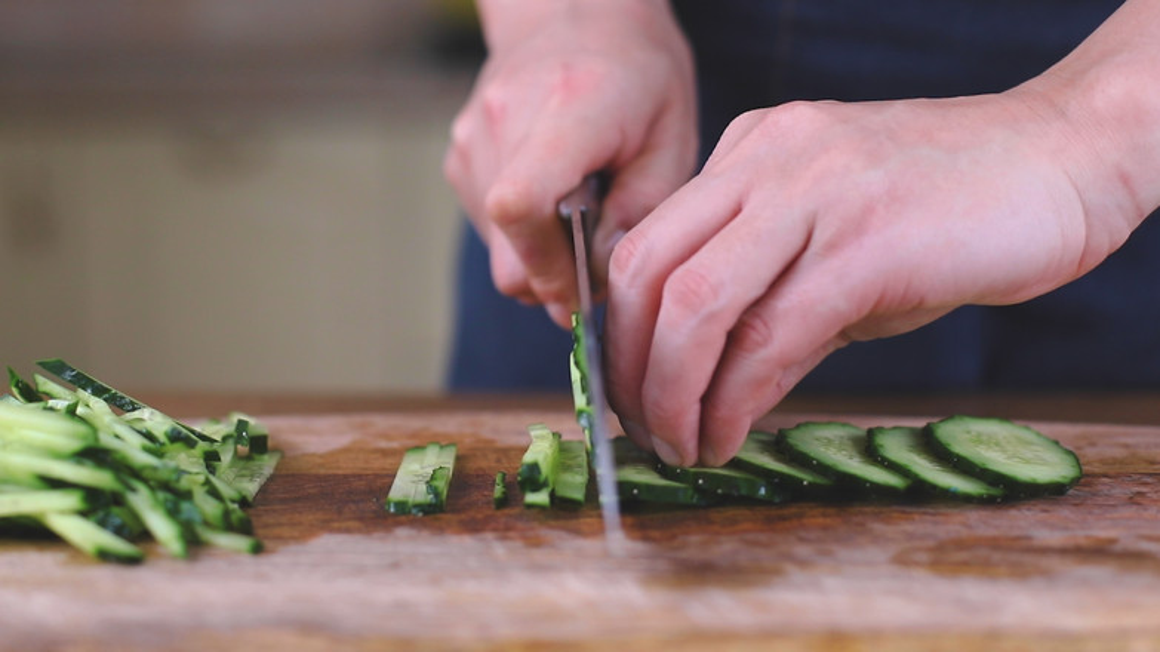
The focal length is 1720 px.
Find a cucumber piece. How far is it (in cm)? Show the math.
Position in the image: (1006, 454)
Endpoints: (929, 430), (1079, 477)
Size in pixels = √((1079 - 929)² + (477 - 430)²) = 157 px
Real size ≈ 4.4 cm
Distance = focal length × real size / size in pixels = 1720 × 4.4 / 157 = 48.2 cm
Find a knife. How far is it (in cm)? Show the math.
Position in the image: (602, 442)
Endpoints: (581, 184), (614, 551)
Size in pixels = √((614 - 581)² + (551 - 184)²) = 368 px
Real size ≈ 9.4 cm
Distance = focal length × real size / size in pixels = 1720 × 9.4 / 368 = 43.9 cm
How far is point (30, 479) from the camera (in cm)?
45.5
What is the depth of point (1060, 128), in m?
0.44
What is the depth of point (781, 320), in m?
0.44
